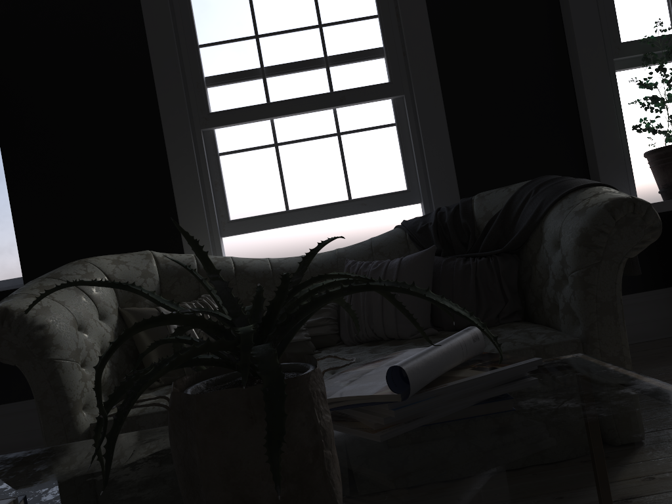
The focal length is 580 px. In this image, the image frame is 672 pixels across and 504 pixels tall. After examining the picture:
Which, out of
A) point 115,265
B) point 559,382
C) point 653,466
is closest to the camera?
point 653,466

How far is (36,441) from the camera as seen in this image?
388 cm

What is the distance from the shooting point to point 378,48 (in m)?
3.87

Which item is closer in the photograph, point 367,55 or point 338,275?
point 338,275

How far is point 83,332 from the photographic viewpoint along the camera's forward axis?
256 centimetres

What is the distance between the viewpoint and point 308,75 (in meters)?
3.87

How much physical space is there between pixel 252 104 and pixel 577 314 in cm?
249

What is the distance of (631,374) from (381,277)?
1851mm

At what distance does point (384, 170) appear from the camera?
392cm

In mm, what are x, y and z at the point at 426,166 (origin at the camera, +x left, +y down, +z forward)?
(-597, -639, 3823)

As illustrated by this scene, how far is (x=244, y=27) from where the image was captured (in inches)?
152

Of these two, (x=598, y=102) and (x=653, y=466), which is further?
(x=598, y=102)

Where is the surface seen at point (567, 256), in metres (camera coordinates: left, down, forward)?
(-0.95, -0.03, 2.39)

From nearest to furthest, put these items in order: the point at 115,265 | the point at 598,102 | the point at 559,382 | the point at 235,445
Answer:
the point at 235,445 → the point at 559,382 → the point at 115,265 → the point at 598,102

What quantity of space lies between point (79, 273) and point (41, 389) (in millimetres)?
711

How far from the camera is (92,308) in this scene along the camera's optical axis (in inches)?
107

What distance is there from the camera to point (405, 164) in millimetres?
3902

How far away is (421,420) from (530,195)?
2.18m

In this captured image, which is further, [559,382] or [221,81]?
[221,81]

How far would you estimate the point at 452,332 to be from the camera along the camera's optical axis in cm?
280

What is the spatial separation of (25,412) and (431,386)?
3778 mm

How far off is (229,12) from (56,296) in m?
2.30

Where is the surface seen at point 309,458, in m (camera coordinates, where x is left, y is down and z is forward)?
(0.03, 0.21, 0.64)
